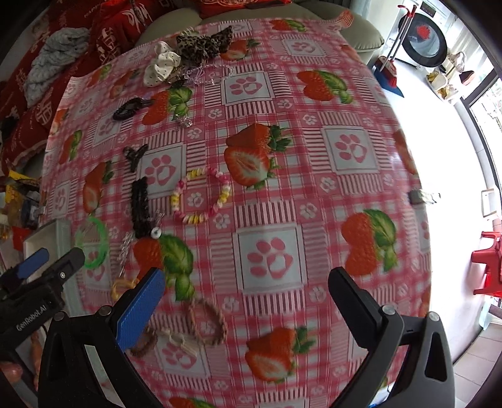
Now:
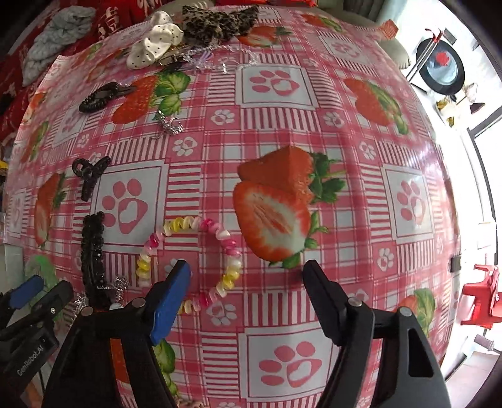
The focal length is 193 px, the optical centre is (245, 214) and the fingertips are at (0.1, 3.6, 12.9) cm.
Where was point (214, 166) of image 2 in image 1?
[212, 141]
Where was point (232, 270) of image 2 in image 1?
[225, 191]
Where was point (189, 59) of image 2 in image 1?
[188, 77]
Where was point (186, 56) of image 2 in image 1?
[185, 75]
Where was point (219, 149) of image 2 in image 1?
[214, 132]
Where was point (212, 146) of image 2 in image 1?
[210, 131]
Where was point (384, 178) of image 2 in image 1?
[323, 135]
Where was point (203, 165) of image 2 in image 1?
[206, 141]
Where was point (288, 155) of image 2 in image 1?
[254, 129]
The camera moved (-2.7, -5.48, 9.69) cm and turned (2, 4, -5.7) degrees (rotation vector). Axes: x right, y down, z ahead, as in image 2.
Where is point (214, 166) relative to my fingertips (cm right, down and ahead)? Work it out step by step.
In image 1: (212, 141)
Lens distortion: too large to triangulate
Depth ≈ 13.7 cm
Right of the camera = (x − centre x) × depth / focal length = (214 − 245) × 13.7 / 193 = -2.2 cm
Down from the camera = (y − centre y) × depth / focal length = (166 − 214) × 13.7 / 193 = -3.4 cm
From the fingertips = (right, down, depth) − fingertips = (-2.2, -3.4, 13.7) − (0.1, 3.6, 12.9) = (-2.3, -7.0, 0.8) cm
Between the fingers? no
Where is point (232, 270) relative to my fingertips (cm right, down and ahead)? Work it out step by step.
In image 1: (225, 191)
Lens distortion: small
Without the rotation = (225, 191) rotated by (-2, -4, 5.7) degrees = (213, 195)
Shift in y = 195 − 270 = -75 px
Pixels from centre = 195 − 214 = -19 px
Depth = (focal length × move down − pixels from centre × move ahead) / shift = (193 × (-5.48) − (-19) × 9.69) / (-75) = (-1057.64 − (-184.11)) / (-75) = -873.53 / (-75) = 11.6 cm
Right of the camera = (x − centre x) × depth / focal length = (232 − 245) × 11.6 / 193 = -0.8 cm
Down from the camera = (y − centre y) × depth / focal length = (270 − 214) × 11.6 / 193 = 3.4 cm
From the fingertips = (right, down, depth) − fingertips = (-0.8, 3.4, 11.6) − (0.1, 3.6, 12.9) = (-0.9, -0.2, -1.3) cm
Between the fingers? yes
